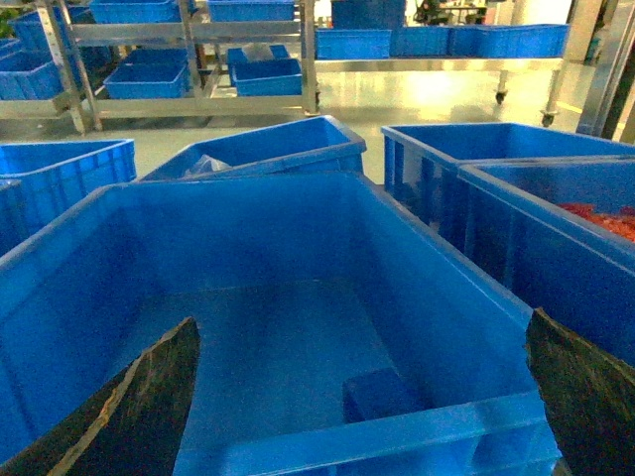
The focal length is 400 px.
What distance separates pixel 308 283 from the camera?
21.51 inches

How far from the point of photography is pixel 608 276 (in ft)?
0.940

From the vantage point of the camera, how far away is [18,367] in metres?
0.268

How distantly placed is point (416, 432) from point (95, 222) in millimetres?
393

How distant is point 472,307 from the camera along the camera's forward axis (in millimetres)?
240

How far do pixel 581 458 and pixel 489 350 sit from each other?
0.151 m

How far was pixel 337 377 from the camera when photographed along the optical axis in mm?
389

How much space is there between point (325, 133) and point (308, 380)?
666 mm

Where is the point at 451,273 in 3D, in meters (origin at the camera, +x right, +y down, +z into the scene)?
(0.082, 0.017, 0.262)

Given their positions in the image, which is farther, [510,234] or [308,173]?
[308,173]

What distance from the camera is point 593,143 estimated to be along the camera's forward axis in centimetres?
72.8

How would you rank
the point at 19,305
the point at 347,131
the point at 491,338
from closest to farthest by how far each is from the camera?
the point at 491,338
the point at 19,305
the point at 347,131

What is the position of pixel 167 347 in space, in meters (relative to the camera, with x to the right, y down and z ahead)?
(-0.034, 0.021, 0.086)

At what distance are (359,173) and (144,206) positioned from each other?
0.893 ft

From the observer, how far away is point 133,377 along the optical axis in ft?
0.246

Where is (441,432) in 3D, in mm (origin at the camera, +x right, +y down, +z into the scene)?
(45, 72, 156)

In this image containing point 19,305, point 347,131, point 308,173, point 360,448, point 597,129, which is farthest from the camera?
point 597,129

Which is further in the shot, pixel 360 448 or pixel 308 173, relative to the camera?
pixel 308 173

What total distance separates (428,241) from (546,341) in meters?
0.209

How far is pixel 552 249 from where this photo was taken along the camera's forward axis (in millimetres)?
351

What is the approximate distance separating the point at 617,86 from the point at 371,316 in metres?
0.723

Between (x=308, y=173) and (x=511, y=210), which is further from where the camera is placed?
(x=308, y=173)

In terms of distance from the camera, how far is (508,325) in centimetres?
20.8
